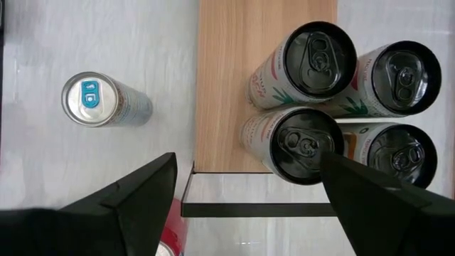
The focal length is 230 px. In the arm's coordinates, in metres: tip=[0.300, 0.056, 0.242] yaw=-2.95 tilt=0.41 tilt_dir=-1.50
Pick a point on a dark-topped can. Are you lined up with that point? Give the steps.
Dark-topped can: at (306, 73)
Spot straight below the gripper: (227, 148)
Error right in the image ≈ 0.047 m
Error up in the image ≈ 0.059 m
Image right, in the arm's axes = (cos(yaw), sin(yaw)) = (cos(-2.95), sin(-2.95)) = (-0.982, -0.190)
Image up, in the arm's axes = (-sin(yaw), cos(yaw)) = (0.190, -0.982)
Move = error right × image right + error up × image up = 0.047 × (-0.982, -0.190) + 0.059 × (0.190, -0.982) = (-0.035, -0.067) m
Target = tip + move = (0.300, 0.056) + (-0.035, -0.067) = (0.265, -0.011) m
Distance to move = √((-0.035)² + (-0.067)²) = 0.076 m
Lined up (within 0.02 m)? 0.076 ≥ 0.02, so no
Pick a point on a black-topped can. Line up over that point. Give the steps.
Black-topped can: at (392, 91)
Spot straight below the gripper: (227, 148)
Error right in the image ≈ 0.114 m
Error up in the image ≈ 0.048 m
Image right, in the arm's axes = (cos(yaw), sin(yaw)) = (cos(-2.95), sin(-2.95)) = (-0.982, -0.190)
Image up, in the arm's axes = (-sin(yaw), cos(yaw)) = (0.190, -0.982)
Move = error right × image right + error up × image up = 0.114 × (-0.982, -0.190) + 0.048 × (0.190, -0.982) = (-0.103, -0.069) m
Target = tip + move = (0.300, 0.056) + (-0.103, -0.069) = (0.197, -0.013) m
Distance to move = √((-0.103)² + (-0.069)²) = 0.124 m
Lined up before the move (within 0.02 m)? 0.124 ≥ 0.02, so no
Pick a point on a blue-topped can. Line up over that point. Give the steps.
Blue-topped can: at (102, 103)
Spot straight below the gripper: (227, 148)
Error right in the image ≈ -0.121 m
Error up in the image ≈ 0.046 m
Image right, in the arm's axes = (cos(yaw), sin(yaw)) = (cos(-2.95), sin(-2.95)) = (-0.982, -0.190)
Image up, in the arm's axes = (-sin(yaw), cos(yaw)) = (0.190, -0.982)
Move = error right × image right + error up × image up = -0.121 × (-0.982, -0.190) + 0.046 × (0.190, -0.982) = (0.128, -0.022) m
Target = tip + move = (0.300, 0.056) + (0.128, -0.022) = (0.428, 0.034) m
Distance to move = √(0.128² + (-0.022)²) = 0.130 m
Lined up before the move (within 0.02 m)? 0.130 ≥ 0.02, so no
